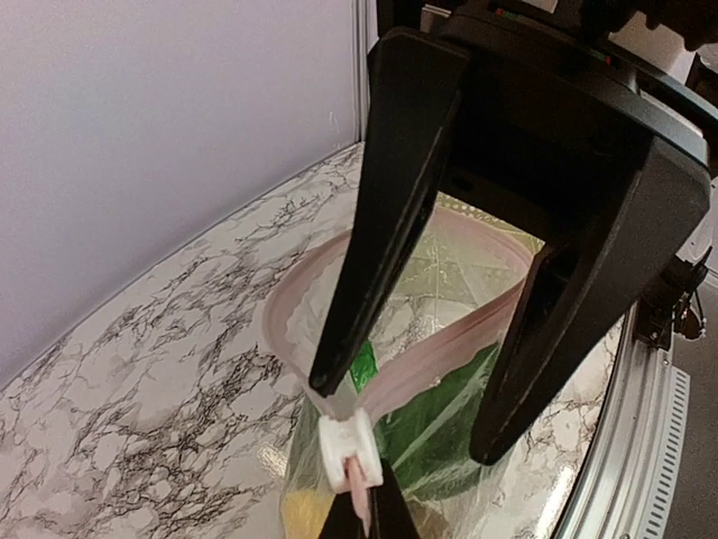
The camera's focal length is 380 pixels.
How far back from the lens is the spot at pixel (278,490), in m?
0.348 metres
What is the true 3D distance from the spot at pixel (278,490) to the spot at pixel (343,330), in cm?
35.2 centimetres
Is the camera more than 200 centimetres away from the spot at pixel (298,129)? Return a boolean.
false
